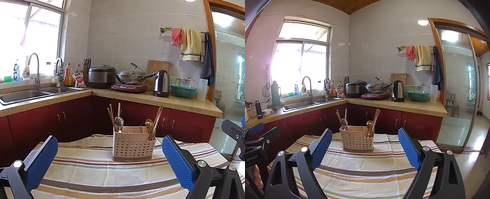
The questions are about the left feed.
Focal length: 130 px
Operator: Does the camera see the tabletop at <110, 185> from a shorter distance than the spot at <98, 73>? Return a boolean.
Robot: True
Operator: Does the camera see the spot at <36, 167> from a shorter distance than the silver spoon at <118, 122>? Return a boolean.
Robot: True
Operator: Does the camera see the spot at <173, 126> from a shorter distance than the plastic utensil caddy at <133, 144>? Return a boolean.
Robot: False
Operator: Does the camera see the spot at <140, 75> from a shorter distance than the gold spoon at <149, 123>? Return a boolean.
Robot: False
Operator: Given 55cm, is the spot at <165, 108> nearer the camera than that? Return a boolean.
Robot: False
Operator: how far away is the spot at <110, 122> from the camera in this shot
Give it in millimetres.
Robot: 1146mm.
